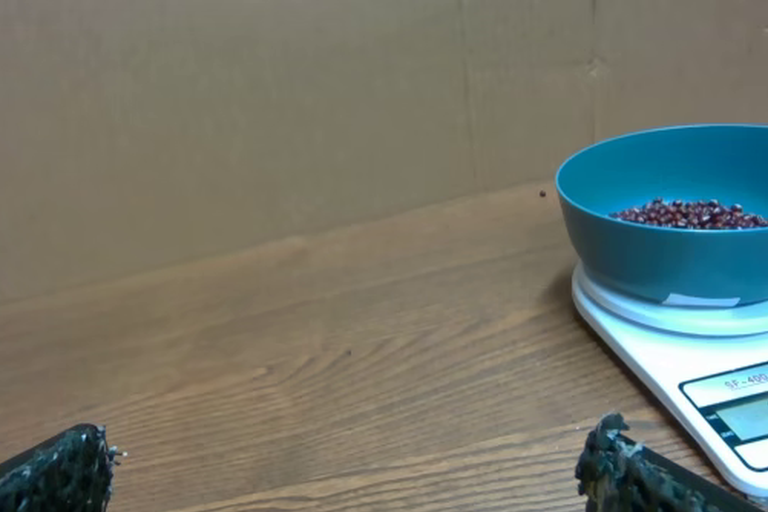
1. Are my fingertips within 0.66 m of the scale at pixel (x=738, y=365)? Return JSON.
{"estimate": true}
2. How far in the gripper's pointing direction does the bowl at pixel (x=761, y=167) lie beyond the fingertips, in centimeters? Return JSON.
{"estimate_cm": 27.3}
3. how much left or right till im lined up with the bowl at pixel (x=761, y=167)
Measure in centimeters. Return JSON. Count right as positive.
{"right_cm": 28.5}
